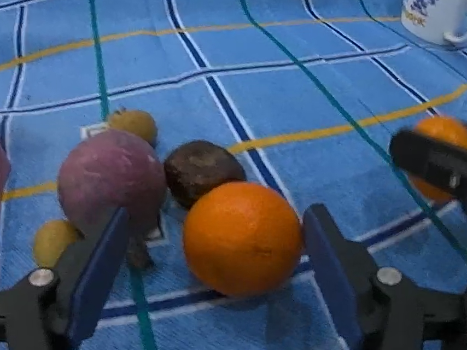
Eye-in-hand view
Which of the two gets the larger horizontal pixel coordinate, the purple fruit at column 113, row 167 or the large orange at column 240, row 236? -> the large orange
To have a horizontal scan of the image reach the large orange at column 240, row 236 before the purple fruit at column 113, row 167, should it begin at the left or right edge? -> right
